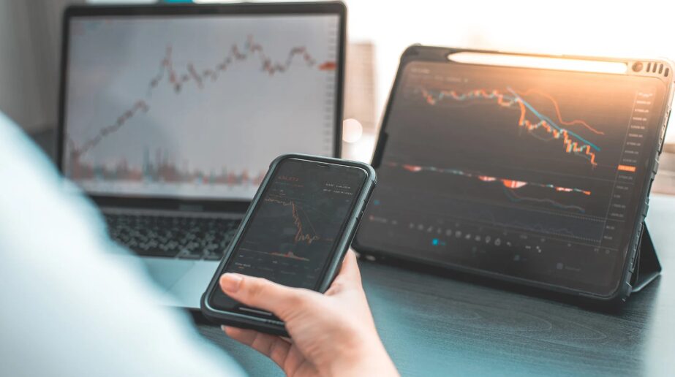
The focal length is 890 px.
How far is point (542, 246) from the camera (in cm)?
76.8
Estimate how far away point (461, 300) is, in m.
0.767
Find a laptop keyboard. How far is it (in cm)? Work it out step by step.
Location: (172, 235)
Opposite edges: (108, 231), (231, 240)
Size in the image = √((231 - 108)² + (240 - 231)²) = 123 px
True size ≈ 12.6 cm
Distance from the camera = focal length × true size / size in the image = 890 × 12.6 / 123 = 91.2 cm
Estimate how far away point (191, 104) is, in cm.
100.8
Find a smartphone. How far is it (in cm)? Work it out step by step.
Location: (293, 233)
Opposite edges: (220, 322), (350, 161)
Size in the image = √((350 - 220)² + (322 - 161)²) = 207 px
True size ≈ 16.5 cm
Distance from the camera = focal length × true size / size in the image = 890 × 16.5 / 207 = 70.9 cm
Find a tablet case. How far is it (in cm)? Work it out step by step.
Location: (646, 245)
Opposite edges: (404, 55), (661, 267)
Size in the image = √((661 - 404)² + (267 - 55)²) = 333 px
True size ≈ 29.5 cm
Distance from the camera = focal length × true size / size in the image = 890 × 29.5 / 333 = 78.8 cm
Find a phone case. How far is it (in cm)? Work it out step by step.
Location: (332, 264)
Opposite edges: (221, 324), (364, 164)
Size in the image = √((364 - 221)² + (324 - 164)²) = 215 px
True size ≈ 16.4 cm
Distance from the camera = focal length × true size / size in the image = 890 × 16.4 / 215 = 67.9 cm
